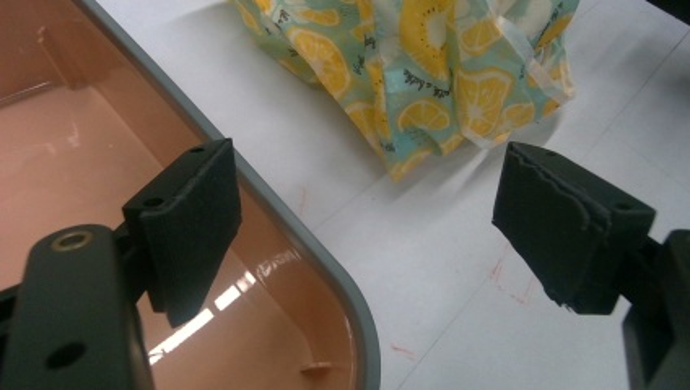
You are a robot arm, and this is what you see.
From where the picture was taken, the bag near column 423, row 73 is about 212 millimeters away.
The direct distance between pixel column 93, row 173 and pixel column 345, row 216 works out to 147 millimeters.
The depth of pixel column 270, row 374 is 171 millimeters.
